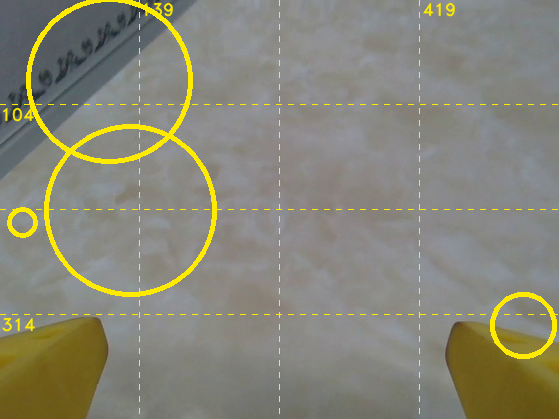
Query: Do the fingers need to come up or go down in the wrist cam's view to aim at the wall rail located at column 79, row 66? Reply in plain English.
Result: For the fingers to point right at the wall rail located at column 79, row 66, the wrist-cam view says move up.
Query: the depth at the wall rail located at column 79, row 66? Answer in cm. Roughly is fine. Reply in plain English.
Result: From the viewpoint of this photo, the wall rail located at column 79, row 66 is 34 centimetres away.
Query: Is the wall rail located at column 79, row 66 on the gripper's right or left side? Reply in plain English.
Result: The wall rail located at column 79, row 66 is positioned to the gripper's left.
